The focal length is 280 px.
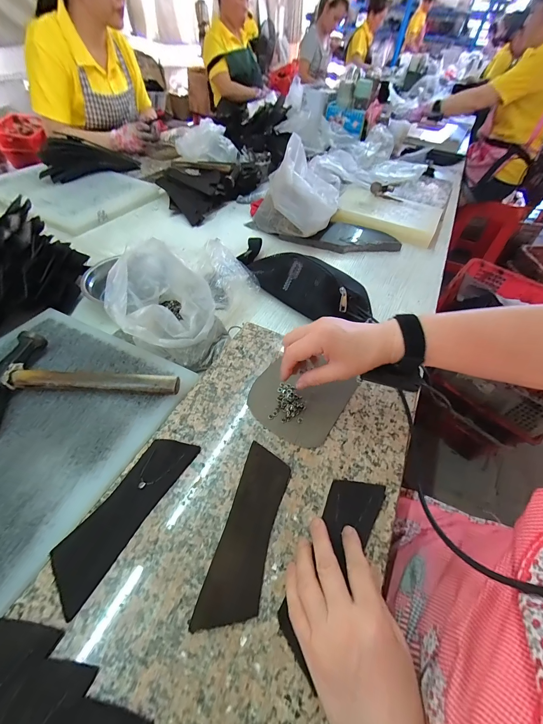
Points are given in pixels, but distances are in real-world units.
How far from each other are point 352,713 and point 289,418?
0.248m

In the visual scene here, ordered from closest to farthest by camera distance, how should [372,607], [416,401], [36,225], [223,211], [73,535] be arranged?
[372,607] → [73,535] → [416,401] → [36,225] → [223,211]

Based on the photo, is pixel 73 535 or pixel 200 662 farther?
pixel 73 535

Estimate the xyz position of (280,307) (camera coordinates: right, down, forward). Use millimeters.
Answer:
(18, -110, 575)

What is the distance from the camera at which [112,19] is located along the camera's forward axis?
911 mm

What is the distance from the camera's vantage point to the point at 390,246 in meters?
0.737

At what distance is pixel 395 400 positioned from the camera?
409 mm

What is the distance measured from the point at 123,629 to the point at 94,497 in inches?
4.77

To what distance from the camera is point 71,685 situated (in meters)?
0.219

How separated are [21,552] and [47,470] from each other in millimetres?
77

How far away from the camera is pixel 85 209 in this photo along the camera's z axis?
0.722 m

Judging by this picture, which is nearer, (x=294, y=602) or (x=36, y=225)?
(x=294, y=602)

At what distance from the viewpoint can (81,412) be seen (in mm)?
363

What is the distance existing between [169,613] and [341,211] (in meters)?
0.882

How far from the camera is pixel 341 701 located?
0.202m

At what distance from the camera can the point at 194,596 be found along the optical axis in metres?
0.259

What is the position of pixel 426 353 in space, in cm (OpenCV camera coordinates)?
(16.7, -1.0, 30.6)

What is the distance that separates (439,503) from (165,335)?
0.501m

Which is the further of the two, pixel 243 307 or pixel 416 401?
pixel 243 307

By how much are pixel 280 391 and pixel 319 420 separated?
0.066 m

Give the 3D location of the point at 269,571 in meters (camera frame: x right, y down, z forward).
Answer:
(-0.002, 0.201, 0.274)

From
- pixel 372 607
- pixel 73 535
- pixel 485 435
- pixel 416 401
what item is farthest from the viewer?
pixel 485 435

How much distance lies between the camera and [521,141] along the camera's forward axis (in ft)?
5.056
